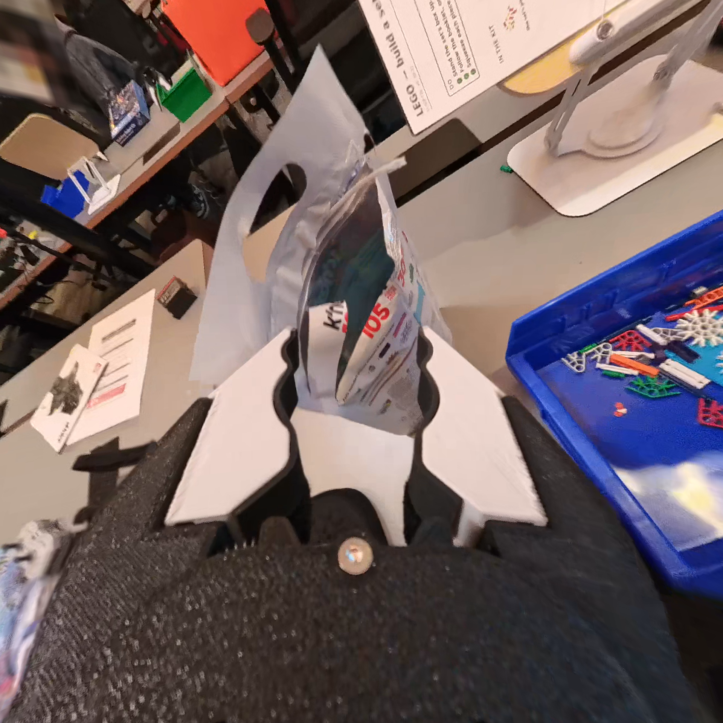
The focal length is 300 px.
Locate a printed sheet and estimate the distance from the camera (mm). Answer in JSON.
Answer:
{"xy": [450, 51], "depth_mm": 271}

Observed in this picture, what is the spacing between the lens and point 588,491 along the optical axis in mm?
65

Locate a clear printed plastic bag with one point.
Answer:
[352, 254]

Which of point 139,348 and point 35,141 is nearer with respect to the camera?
point 139,348

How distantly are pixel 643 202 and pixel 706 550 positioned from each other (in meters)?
0.360

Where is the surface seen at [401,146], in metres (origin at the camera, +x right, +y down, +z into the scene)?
(0.075, -0.398, 0.561)

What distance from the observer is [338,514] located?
34.7cm

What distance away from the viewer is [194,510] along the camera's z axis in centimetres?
6.2

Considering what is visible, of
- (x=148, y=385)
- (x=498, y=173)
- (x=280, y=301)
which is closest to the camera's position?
(x=280, y=301)

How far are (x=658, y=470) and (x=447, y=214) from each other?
1.317ft

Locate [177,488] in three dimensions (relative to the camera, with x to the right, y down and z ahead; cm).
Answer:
(-4.0, 2.8, 6.6)

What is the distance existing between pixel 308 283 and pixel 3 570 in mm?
807

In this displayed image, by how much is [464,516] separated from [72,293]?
14.032 feet

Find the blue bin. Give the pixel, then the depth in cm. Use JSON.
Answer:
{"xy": [555, 344], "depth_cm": 31.5}

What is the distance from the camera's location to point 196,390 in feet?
1.583

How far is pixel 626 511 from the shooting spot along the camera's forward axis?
22.7 centimetres

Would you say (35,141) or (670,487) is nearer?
(670,487)

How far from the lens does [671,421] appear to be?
0.901 ft

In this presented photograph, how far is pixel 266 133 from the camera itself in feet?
6.516

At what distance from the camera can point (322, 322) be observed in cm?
19.6
